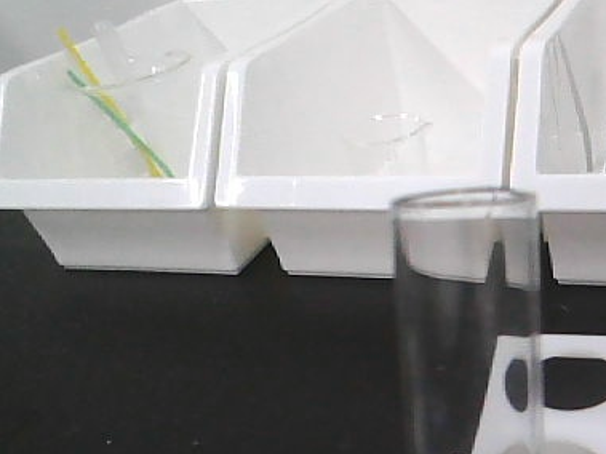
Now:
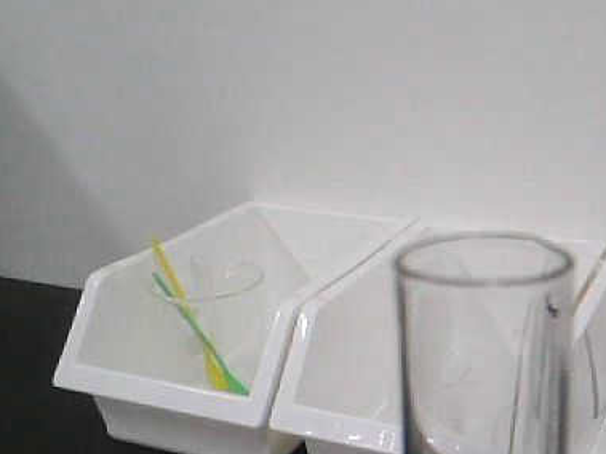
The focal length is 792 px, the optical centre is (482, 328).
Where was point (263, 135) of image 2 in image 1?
out of view
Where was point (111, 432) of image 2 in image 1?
[61, 261]
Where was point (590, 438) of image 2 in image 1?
[587, 184]
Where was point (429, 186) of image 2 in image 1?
out of view
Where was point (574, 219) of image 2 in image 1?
out of view
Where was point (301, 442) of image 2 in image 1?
[264, 237]
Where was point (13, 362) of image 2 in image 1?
out of view
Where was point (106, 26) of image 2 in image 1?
out of view
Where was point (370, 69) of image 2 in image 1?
out of view
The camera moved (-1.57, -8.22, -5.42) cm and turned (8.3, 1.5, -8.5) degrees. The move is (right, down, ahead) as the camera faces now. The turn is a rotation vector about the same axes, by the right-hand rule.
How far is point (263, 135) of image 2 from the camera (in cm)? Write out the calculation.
Same point in image 1: out of view, so can't triangulate
Depth by eye ≈ 65.4 cm
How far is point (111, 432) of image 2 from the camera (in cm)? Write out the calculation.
Same point in image 1: (61, 261)
Lens distortion: small
With the camera's turn undone = (61, 261) rotated by (-8.3, -1.5, 8.5) degrees = (44, 312)
Parallax in y = 312 - 432 = -120 px
Pixels from centre = 312 - 328 = -16 px
Depth = (focal length × move down - pixels from centre × move ahead) / parallax = (792 × (-8.22) - (-16) × (-5.42)) / (-120) = (-6510.24 - 86.72) / (-120) = -6596.96 / (-120) = 55.0 cm
